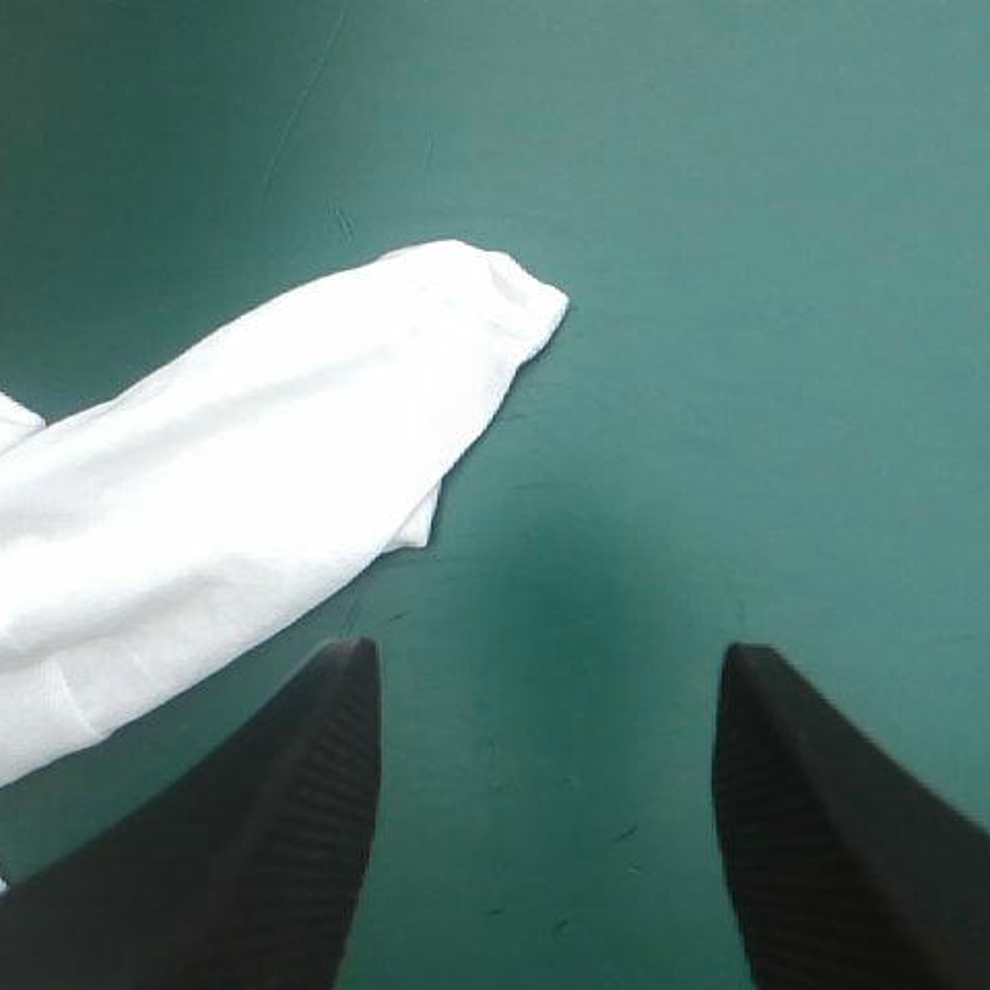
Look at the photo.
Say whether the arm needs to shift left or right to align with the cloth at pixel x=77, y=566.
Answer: left
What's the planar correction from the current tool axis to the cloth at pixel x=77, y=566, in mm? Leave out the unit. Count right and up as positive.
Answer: (-135, -65)
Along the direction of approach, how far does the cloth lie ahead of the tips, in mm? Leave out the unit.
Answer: 164
